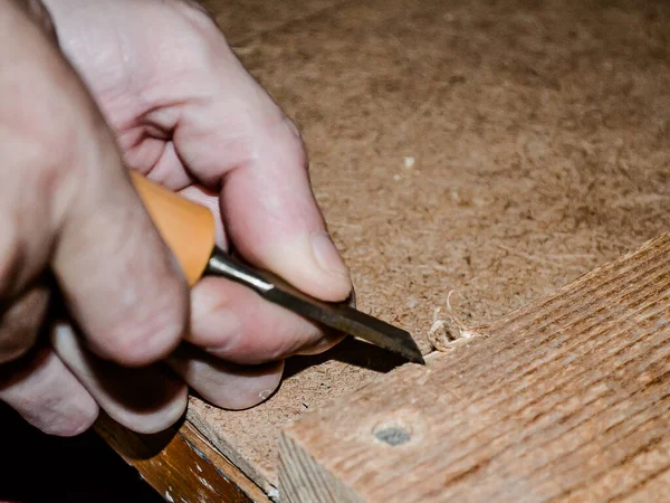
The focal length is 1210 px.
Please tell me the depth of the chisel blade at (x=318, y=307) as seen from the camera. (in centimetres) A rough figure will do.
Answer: ~33 centimetres.
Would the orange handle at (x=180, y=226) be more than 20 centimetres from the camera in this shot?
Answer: Yes.
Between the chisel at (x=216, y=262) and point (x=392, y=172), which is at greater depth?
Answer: Point (x=392, y=172).
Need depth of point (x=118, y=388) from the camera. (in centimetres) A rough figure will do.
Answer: ~35 centimetres.
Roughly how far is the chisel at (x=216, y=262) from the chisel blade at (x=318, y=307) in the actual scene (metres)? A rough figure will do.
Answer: ~0.03 metres.
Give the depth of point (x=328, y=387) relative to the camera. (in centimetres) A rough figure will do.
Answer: ~35 centimetres.
